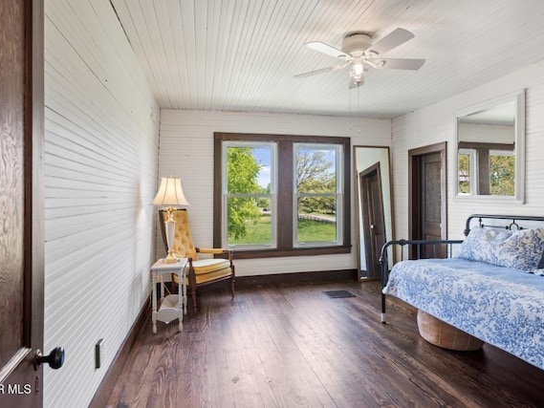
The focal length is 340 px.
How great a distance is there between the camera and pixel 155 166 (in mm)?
4613

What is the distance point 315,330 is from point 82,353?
209 cm

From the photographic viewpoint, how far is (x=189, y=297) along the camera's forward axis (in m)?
4.46

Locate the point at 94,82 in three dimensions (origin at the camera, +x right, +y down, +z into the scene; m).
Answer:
(-0.98, -0.67, 1.93)

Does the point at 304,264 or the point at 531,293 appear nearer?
the point at 531,293

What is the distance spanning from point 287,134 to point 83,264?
151 inches

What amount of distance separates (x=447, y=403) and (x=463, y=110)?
3255mm

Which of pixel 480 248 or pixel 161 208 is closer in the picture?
pixel 480 248

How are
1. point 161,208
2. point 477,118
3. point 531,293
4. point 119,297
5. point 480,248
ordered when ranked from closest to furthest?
point 531,293
point 119,297
point 480,248
point 477,118
point 161,208

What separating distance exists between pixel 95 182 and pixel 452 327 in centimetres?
289

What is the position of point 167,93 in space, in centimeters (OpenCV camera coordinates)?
(-126, -134, 420)

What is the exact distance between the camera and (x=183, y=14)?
2.42m

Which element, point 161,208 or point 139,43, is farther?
point 161,208

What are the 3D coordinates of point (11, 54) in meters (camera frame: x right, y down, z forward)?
(-0.56, -0.32, 0.76)

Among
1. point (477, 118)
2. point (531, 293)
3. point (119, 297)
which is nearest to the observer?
point (531, 293)

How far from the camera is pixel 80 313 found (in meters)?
1.76

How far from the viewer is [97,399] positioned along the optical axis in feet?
6.65

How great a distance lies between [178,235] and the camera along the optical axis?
14.9ft

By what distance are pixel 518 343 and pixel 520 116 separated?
2351 millimetres

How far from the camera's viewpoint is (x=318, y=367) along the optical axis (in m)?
2.57

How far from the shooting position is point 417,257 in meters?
4.84

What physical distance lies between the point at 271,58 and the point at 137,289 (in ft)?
8.25

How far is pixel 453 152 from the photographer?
4.18m
